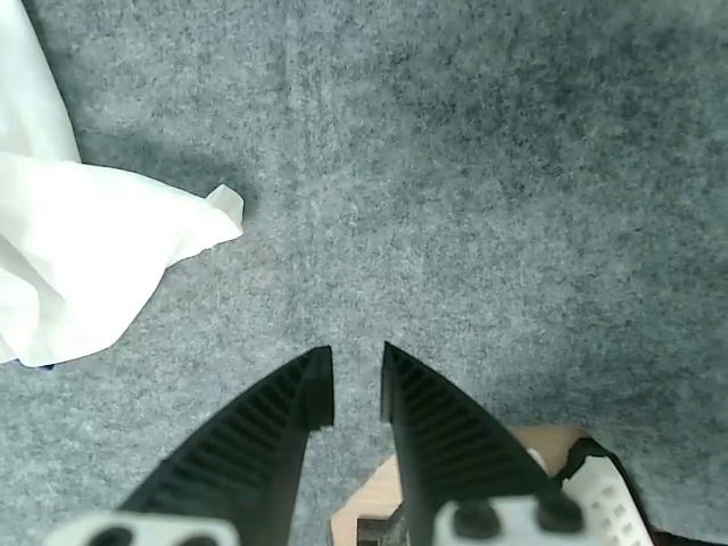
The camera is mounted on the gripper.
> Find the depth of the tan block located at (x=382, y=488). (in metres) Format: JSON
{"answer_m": 0.244}
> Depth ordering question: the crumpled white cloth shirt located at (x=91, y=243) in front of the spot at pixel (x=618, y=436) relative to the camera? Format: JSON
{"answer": true}
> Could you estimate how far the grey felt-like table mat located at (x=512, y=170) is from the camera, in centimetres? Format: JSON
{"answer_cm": 19.5}
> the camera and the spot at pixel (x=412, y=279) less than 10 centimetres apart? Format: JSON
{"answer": false}
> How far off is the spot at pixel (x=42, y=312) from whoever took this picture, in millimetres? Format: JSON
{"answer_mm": 197}
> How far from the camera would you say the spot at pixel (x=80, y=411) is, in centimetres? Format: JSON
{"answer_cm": 23.6}
